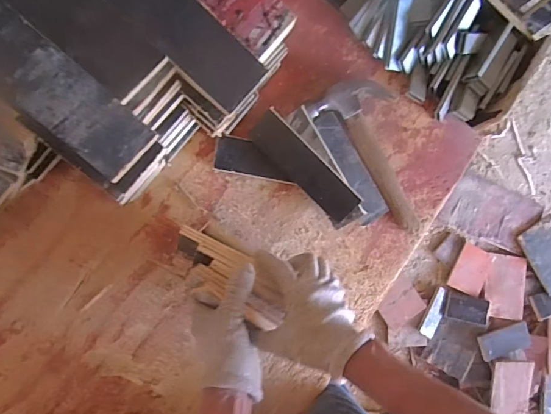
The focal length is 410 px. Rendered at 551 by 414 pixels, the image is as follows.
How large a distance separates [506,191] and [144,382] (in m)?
1.247

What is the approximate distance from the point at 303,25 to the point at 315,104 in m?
0.115

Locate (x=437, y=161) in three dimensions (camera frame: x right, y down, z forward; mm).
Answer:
(249, -68, 615)

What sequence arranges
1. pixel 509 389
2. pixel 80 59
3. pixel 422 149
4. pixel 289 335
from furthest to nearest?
pixel 509 389 → pixel 422 149 → pixel 289 335 → pixel 80 59

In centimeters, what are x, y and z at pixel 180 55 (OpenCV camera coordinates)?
(-9.0, -14.6, 41.7)

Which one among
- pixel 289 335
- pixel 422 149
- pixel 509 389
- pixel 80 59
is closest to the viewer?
pixel 80 59

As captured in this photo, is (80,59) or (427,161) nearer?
(80,59)

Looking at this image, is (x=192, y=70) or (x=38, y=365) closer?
(x=192, y=70)

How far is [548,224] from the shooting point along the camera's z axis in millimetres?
1305

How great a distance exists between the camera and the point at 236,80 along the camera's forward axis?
1.385ft

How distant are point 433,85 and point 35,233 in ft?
1.891

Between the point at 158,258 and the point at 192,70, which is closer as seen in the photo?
the point at 192,70

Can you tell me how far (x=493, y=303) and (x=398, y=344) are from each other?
356 millimetres

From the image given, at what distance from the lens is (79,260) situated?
54.1 centimetres

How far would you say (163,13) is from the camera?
0.410 m

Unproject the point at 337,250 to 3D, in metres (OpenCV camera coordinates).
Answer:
(0.093, 0.065, 0.597)

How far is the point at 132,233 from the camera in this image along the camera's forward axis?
55.3cm

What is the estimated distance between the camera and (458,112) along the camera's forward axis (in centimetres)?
61.2

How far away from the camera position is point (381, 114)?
59.7cm

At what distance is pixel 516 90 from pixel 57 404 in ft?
2.521

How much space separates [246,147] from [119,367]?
337mm

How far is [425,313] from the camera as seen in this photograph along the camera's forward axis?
4.178 ft

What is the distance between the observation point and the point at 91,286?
547 mm
